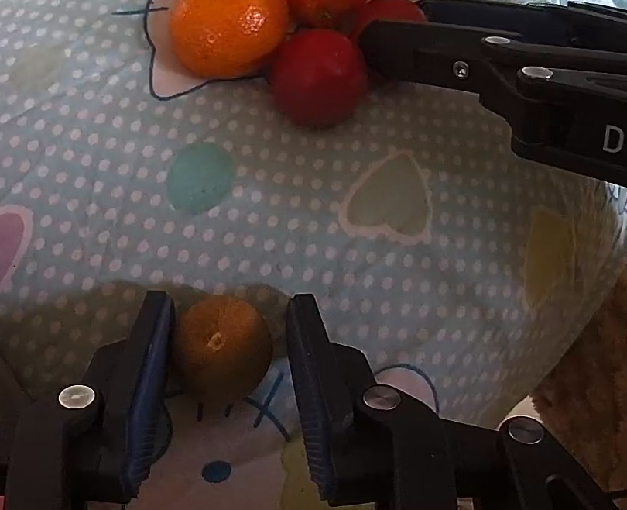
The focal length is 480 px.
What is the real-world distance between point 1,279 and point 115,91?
2.71 inches

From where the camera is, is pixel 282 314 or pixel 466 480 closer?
pixel 466 480

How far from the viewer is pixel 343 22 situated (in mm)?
149

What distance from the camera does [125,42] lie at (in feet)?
0.457

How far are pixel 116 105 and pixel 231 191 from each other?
1.81 inches

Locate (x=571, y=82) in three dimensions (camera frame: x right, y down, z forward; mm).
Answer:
(53, -32, 82)

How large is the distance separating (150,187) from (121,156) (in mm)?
14

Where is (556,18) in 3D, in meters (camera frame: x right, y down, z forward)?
(0.092, -0.080, 0.142)

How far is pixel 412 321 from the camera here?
0.452 feet

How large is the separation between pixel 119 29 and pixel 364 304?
12.0cm

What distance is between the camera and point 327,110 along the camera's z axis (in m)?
0.140

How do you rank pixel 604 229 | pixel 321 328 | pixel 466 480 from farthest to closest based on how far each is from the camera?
pixel 604 229 > pixel 321 328 > pixel 466 480

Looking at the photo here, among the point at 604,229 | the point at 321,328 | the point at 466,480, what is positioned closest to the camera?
the point at 466,480

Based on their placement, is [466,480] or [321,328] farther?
[321,328]

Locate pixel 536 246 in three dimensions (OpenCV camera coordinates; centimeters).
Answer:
(7.8, 0.0, 15.4)

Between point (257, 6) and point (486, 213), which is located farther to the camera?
point (486, 213)

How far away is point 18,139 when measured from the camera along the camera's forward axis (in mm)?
123

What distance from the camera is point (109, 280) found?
12.2cm

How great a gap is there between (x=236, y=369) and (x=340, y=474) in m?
0.045

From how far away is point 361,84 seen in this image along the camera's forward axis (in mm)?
140

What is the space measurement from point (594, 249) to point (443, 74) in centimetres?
10.3

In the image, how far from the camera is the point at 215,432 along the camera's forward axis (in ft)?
0.394

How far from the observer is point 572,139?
8.6cm
